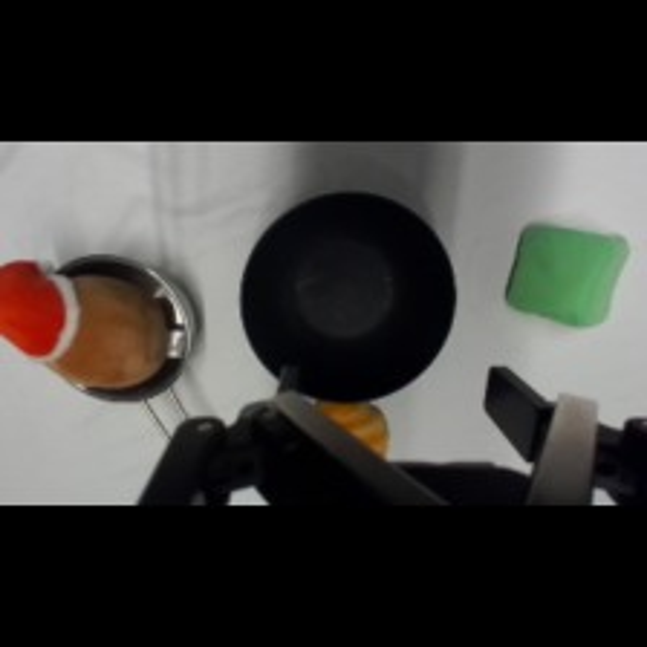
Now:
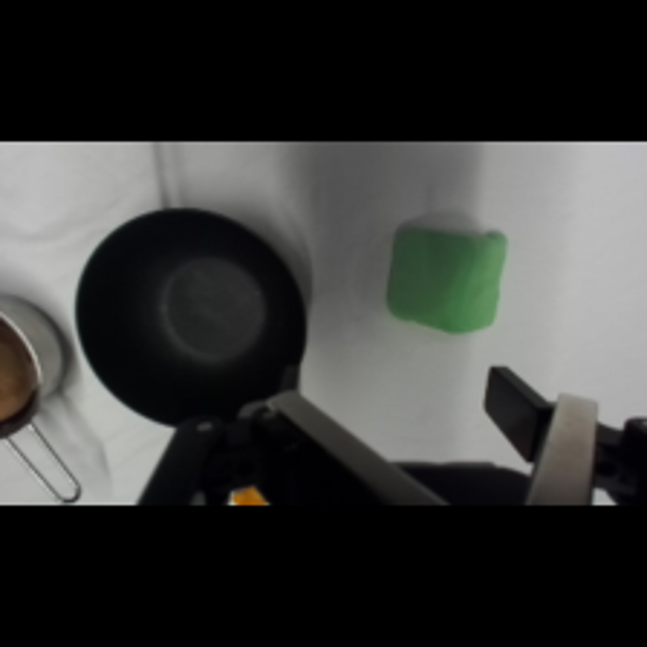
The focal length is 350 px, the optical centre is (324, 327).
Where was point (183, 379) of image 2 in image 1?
[311, 356]
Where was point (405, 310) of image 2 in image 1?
[528, 303]
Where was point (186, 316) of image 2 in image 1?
[316, 296]
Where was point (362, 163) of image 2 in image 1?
[500, 163]
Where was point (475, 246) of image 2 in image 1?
[609, 247]
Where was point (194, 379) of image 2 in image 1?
[320, 356]
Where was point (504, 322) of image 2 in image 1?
[607, 320]
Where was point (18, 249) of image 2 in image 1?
[166, 222]
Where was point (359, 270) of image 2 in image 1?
[483, 263]
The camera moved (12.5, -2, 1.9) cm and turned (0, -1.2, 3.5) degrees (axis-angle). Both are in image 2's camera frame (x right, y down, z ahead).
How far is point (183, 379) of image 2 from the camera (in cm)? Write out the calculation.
Same point in image 1: (311, 356)
Lens distortion: small
With the camera's turn undone = (311, 356) rotated by (0, 1.2, -3.5) degrees = (320, 357)
Shift in x = 320 − 183 = 137 px
Pixels from centre = 320 − 324 = -4 px
Depth = (focal length × move right − pixels from centre × move ahead) / shift = (350 × 12.5 − (-4) × 1.9) / 137 = (4375 − (-7.6)) / 137 = 4382.6 / 137 = 32.0 cm
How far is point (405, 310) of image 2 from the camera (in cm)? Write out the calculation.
Same point in image 1: (528, 303)
Lens distortion: small
With the camera's turn undone = (528, 303) rotated by (0, 1.2, -3.5) degrees = (536, 290)
Shift in x = 536 − 405 = 131 px
Pixels from centre = 536 − 324 = 212 px
Depth = (focal length × move right − pixels from centre × move ahead) / shift = (350 × 12.5 − 212 × 1.9) / 131 = (4375 − 402.8) / 131 = 3972.2 / 131 = 30.3 cm
